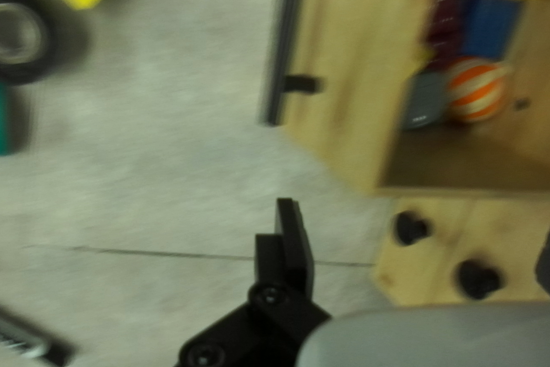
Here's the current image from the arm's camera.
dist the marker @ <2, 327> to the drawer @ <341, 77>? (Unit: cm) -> Around 31.0 cm.
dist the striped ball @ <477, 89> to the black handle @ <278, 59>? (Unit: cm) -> Around 17.2 cm.
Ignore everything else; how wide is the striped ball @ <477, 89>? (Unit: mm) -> roughly 44 mm
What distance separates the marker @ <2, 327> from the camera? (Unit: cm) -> Looks like 34.9 cm.
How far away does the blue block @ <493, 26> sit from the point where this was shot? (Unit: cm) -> Approximately 32.4 cm.
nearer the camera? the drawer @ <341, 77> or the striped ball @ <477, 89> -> The drawer is closer to the camera.
